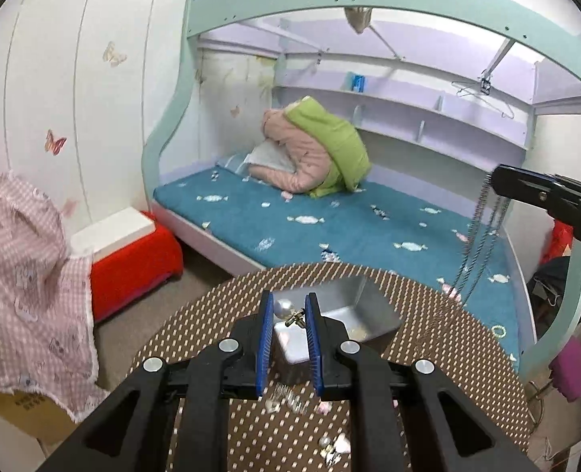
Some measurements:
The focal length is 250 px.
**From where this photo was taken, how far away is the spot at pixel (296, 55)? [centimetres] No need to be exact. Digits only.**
159

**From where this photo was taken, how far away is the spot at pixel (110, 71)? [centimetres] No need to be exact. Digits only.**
76

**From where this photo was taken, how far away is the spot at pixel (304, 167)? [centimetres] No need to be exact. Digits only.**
131

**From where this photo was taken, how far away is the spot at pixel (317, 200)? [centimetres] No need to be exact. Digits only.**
134

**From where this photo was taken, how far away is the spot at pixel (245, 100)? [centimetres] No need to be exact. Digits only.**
160

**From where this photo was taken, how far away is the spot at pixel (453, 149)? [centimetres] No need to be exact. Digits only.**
124

